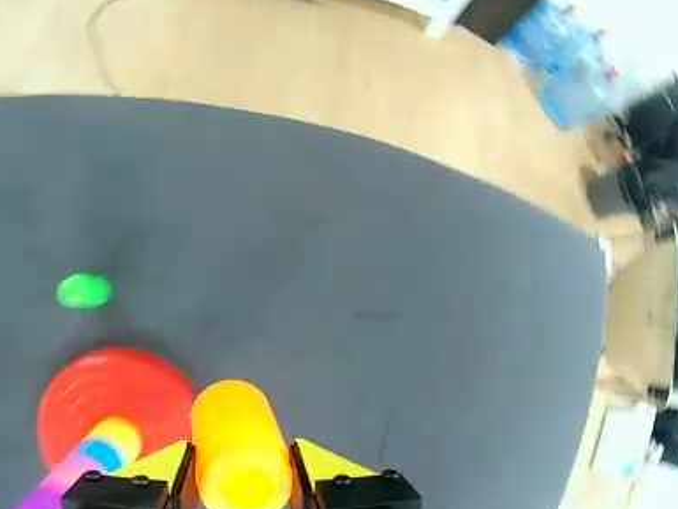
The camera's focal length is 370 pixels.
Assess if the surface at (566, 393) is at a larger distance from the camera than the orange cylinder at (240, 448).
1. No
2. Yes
2. Yes
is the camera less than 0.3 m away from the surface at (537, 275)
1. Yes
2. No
2. No
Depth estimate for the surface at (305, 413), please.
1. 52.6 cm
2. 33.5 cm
2. 33.5 cm
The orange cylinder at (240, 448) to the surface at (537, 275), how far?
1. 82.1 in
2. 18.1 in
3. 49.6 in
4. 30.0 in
2. 18.1 in
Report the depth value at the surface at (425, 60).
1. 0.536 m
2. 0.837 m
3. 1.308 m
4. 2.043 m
3. 1.308 m
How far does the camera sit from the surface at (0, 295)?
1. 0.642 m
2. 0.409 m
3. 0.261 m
3. 0.261 m
